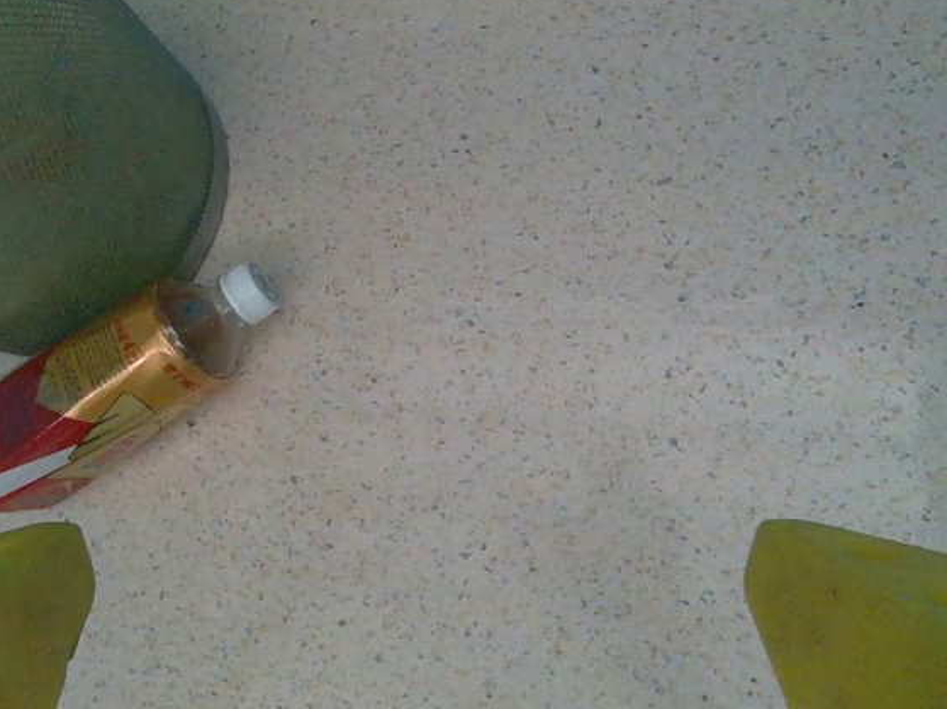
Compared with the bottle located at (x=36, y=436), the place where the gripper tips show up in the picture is lower.
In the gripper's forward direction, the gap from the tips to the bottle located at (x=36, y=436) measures 194 mm.
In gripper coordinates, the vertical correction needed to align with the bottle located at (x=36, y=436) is 128 mm down.
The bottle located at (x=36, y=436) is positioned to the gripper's left.
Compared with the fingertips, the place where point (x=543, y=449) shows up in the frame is higher.
